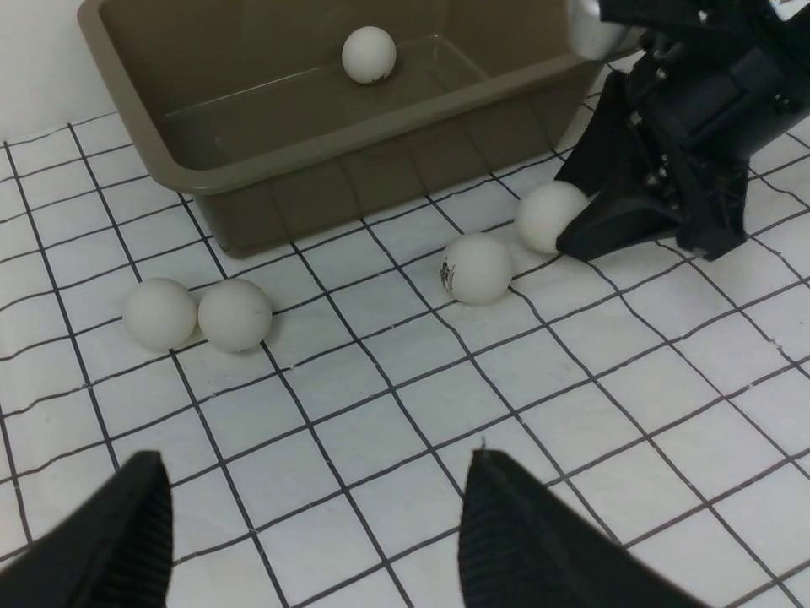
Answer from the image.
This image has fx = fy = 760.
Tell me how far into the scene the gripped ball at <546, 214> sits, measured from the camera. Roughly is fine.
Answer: 43 centimeters
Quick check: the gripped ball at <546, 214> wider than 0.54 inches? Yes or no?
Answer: yes
